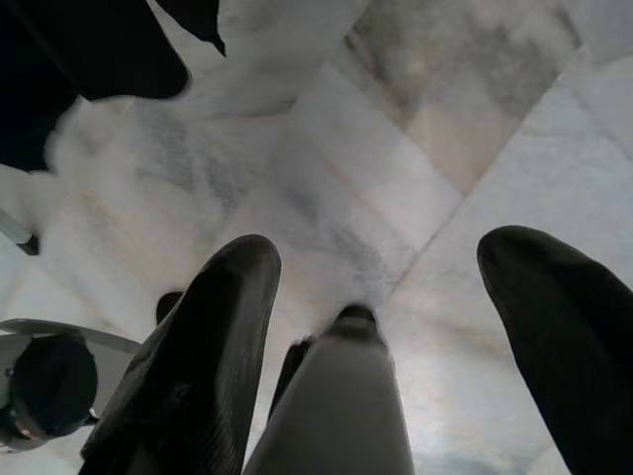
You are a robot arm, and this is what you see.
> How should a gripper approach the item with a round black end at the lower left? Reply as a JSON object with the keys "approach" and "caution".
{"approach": "move in slowly and close gently around it", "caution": "check first whether it is attached to something"}
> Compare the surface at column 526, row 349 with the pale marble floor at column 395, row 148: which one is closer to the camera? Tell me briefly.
Pretty sure it's the surface at column 526, row 349.
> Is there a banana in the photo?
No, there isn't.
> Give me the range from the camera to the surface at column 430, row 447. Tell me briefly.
60.6 cm from the camera.
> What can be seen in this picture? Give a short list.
Black gripper fingers, a grey tapered part, marble flooring, dark shapes, a metallic item with a round black end
